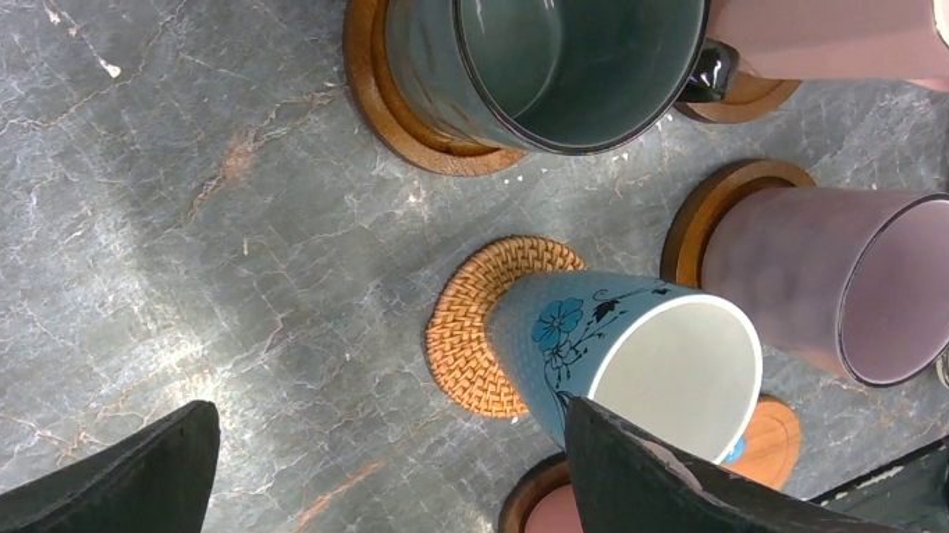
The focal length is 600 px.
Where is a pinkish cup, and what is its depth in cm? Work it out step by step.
Position in the image: (843, 265)
Edge pixels: (834, 371), (843, 190)
Size in the image = sqrt((843 - 834)**2 + (371 - 190)**2) = 181 px
Physical size ~ 8.4 cm
Depth = focal length * physical size / size in the image = 600 * 8.4 / 181 = 27.8 cm
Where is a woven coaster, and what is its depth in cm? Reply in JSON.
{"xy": [462, 362], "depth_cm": 31.3}
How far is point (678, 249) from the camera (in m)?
0.325
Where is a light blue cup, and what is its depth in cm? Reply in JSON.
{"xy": [663, 354], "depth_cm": 24.7}
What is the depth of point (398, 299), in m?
0.297
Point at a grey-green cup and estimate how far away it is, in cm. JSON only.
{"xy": [528, 75], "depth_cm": 26.6}
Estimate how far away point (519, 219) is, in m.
0.304
